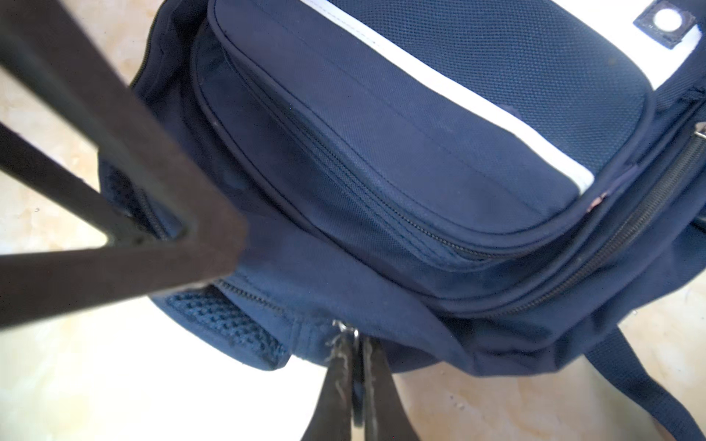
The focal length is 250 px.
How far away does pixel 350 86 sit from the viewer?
0.12m

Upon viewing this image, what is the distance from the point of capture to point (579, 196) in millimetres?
100

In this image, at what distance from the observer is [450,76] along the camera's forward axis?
0.372 feet

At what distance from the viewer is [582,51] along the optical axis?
0.11m

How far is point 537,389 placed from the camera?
128mm

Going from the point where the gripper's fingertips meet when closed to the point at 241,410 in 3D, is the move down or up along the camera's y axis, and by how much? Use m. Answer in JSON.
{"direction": "down", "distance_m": 0.044}

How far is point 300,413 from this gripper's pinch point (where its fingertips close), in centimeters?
6.2

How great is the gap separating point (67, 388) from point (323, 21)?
9.16 inches

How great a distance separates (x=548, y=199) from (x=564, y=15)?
8.1 cm

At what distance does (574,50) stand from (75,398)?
30.0 centimetres

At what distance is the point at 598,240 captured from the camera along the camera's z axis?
3.96 inches

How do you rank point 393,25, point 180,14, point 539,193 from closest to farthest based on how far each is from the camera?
point 539,193, point 393,25, point 180,14

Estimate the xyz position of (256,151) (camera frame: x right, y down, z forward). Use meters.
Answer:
(-0.049, -0.032, 0.126)

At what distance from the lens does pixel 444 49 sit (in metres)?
0.12

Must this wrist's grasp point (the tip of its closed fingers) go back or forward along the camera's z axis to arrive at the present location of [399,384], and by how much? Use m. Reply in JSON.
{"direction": "forward", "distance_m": 0.037}

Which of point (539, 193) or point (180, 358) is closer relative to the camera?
point (539, 193)

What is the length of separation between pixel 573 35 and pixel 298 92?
0.12 metres

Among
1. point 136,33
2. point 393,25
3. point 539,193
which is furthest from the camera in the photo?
point 136,33

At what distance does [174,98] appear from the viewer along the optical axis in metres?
0.14

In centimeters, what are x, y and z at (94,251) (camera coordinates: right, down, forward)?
(-4.9, 0.6, 4.7)

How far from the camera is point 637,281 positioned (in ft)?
0.35

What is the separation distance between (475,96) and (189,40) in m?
0.17

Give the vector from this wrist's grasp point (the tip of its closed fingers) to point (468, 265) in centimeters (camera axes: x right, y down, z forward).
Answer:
(4.8, -3.3, 0.9)

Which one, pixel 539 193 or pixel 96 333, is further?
pixel 96 333

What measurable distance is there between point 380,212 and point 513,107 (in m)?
0.07

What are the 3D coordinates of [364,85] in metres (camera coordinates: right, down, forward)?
(0.006, -0.059, 0.116)
